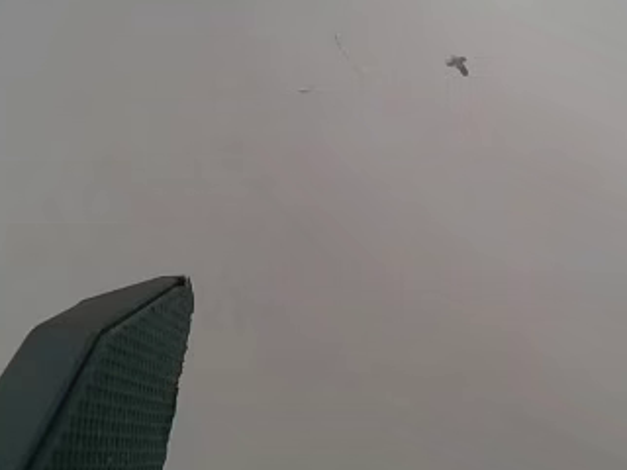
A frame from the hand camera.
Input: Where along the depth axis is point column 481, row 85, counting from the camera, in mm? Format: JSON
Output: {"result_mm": 236}
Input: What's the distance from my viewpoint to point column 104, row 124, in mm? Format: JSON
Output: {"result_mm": 205}
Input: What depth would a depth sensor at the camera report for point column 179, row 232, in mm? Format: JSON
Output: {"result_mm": 187}
